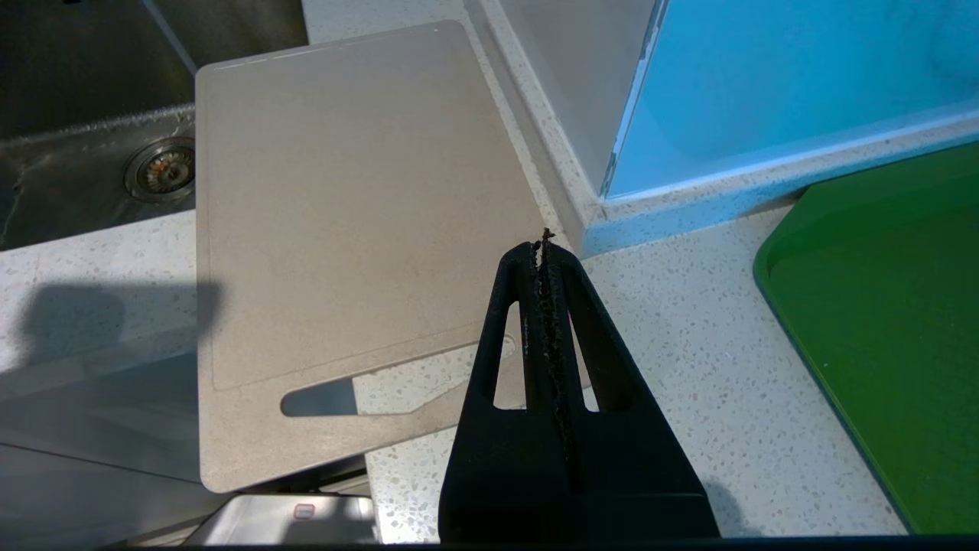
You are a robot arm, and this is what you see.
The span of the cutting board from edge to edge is 24.7 cm.
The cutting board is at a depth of 37.1 cm.
